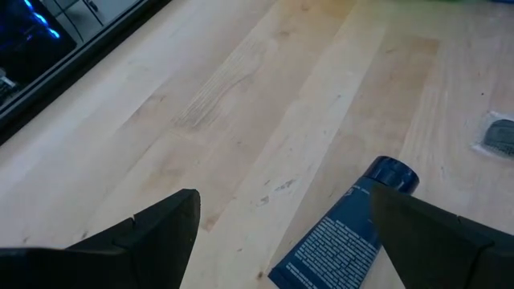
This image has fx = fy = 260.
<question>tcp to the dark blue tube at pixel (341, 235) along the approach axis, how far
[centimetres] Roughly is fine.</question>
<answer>3 centimetres</answer>
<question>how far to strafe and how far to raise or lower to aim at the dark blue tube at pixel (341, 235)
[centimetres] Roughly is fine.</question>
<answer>4 centimetres to the right, 4 centimetres down</answer>
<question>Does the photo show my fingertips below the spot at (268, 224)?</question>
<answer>no</answer>
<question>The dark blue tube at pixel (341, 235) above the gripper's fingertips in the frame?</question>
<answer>no</answer>
